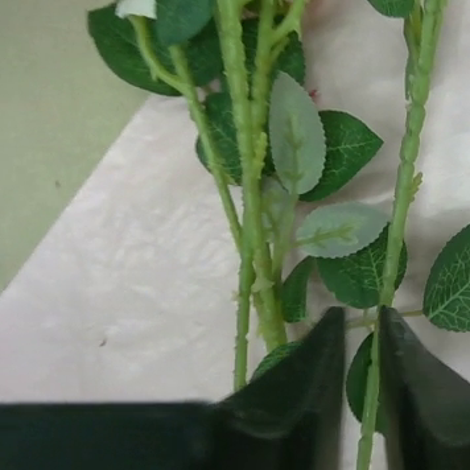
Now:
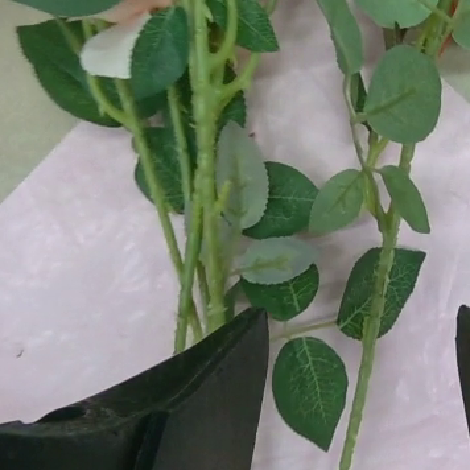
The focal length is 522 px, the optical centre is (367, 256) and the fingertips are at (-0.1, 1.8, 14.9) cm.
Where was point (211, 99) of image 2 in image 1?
[259, 47]
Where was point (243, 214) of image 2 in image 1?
[300, 177]
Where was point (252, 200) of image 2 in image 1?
[309, 159]
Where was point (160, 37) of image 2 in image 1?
out of view
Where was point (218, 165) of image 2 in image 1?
[270, 123]
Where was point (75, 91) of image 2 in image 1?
[133, 60]
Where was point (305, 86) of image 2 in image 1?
[372, 35]
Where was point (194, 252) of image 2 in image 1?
[251, 224]
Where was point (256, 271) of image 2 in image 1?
[318, 243]
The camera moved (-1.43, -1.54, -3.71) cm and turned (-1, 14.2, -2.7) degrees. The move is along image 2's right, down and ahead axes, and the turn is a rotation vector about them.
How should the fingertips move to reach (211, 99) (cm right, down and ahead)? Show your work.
Same point in image 1: (259, 47)
Lens distortion: small
With the camera's turn undone = (259, 47) rotated by (1, -14.2, 2.7) degrees = (124, 9)
Disparity in y = 9 − 99 = -90 px
Pixels from centre = 9 − 256 = -247 px
Depth = (focal length × move down − pixels from centre × move ahead) ÷ disparity = (522 × (-1.54) − (-247) × (-3.71)) ÷ (-90) = (-803.88 − 916.37) ÷ (-90) = -1720.25 ÷ (-90) = 19.1 cm
Right of the camera = (x − centre x) × depth ÷ focal length = (211 − 367) × 19.1 ÷ 522 = -5.7 cm
Down from the camera = (y − centre y) × depth ÷ focal length = (99 − 256) × 19.1 ÷ 522 = -5.7 cm
Offset = (right, down, depth) − fingertips = (-5.7, -5.7, 19.1) − (-0.1, 1.8, 14.9) = (-5.6, -7.5, 4.2) cm
Between the fingers? no
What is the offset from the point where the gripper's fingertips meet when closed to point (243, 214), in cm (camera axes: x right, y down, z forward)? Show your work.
Same point in image 1: (300, 177)
Lens distortion: small
With the camera's turn undone = (300, 177) rotated by (1, -14.2, 2.7) degrees = (165, 156)
Disparity in x = 165 − 243 = -78 px
Pixels from centre = 165 − 367 = -202 px
Depth = (focal length × move right − pixels from centre × move ahead) ÷ disparity = (522 × (-1.43) − (-202) × (-3.71)) ÷ (-78) = (-746.46 − 749.42) ÷ (-78) = -1495.88 ÷ (-78) = 19.2 cm
Right of the camera = (x − centre x) × depth ÷ focal length = (243 − 367) × 19.2 ÷ 522 = -4.6 cm
Down from the camera = (y − centre y) × depth ÷ focal length = (214 − 256) × 19.2 ÷ 522 = -1.5 cm
Offset = (right, down, depth) − fingertips = (-4.6, -1.5, 19.2) − (-0.1, 1.8, 14.9) = (-4.5, -3.3, 4.3) cm
Between the fingers? no
